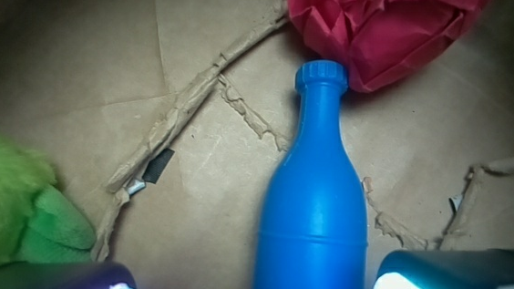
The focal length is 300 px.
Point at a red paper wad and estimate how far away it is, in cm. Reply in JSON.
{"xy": [391, 8], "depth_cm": 7.4}
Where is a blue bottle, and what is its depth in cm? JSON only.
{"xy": [317, 254], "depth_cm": 7.9}
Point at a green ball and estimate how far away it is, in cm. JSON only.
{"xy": [11, 199], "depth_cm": 7.8}
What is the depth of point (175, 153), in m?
0.109
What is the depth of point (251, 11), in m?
0.116
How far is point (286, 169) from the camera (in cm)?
9.1
